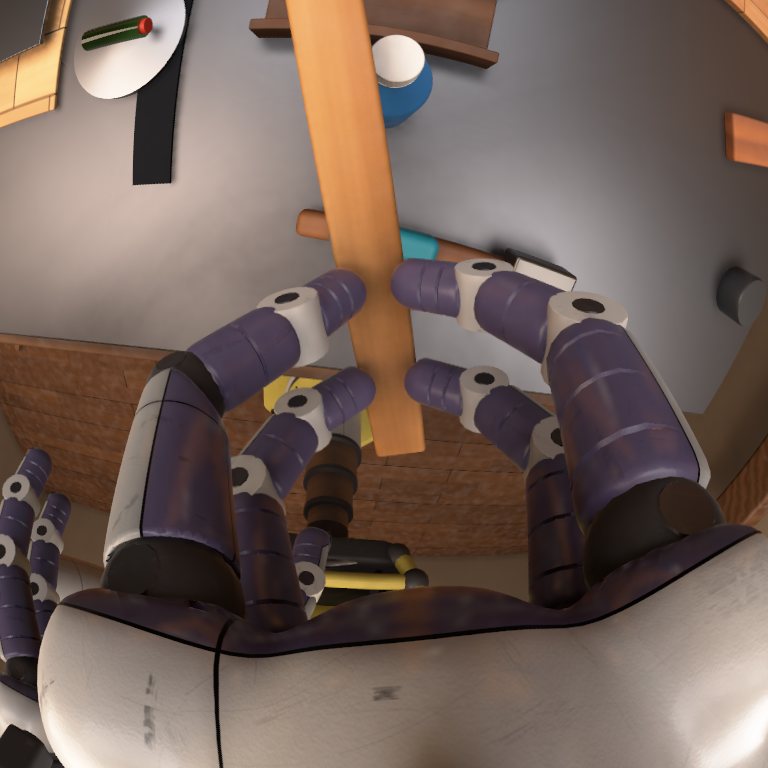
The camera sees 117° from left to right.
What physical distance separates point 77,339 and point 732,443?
6.625 ft

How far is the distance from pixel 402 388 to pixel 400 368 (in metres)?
0.01

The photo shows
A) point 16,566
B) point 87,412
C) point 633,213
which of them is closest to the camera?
point 16,566

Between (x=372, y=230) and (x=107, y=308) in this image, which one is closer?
(x=372, y=230)

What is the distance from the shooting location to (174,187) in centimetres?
32.4

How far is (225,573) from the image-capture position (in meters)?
0.06

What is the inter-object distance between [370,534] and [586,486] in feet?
6.92

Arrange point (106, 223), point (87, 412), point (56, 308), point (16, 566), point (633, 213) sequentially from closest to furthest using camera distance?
1. point (16, 566)
2. point (106, 223)
3. point (633, 213)
4. point (56, 308)
5. point (87, 412)

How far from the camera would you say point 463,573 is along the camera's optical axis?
6.920 ft

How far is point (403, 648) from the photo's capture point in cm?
3.2

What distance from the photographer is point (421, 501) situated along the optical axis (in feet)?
6.04

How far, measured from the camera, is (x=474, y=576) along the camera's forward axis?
209.8 centimetres

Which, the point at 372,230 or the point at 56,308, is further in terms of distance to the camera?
the point at 56,308

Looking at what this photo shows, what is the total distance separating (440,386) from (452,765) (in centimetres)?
17.7

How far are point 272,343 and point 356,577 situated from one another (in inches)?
24.43

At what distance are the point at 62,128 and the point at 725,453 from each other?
82.16 inches

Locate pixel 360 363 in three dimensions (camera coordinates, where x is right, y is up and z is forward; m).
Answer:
(-0.014, 0.012, 0.216)

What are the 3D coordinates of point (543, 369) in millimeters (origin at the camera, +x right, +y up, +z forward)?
(57, 5, 125)

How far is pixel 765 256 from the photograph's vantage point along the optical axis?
14.51 inches

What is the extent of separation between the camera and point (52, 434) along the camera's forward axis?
1511 mm

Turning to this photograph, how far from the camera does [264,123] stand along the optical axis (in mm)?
297

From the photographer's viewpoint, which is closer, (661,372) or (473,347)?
(473,347)

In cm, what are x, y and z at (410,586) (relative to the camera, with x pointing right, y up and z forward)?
(4.9, -37.6, 62.6)
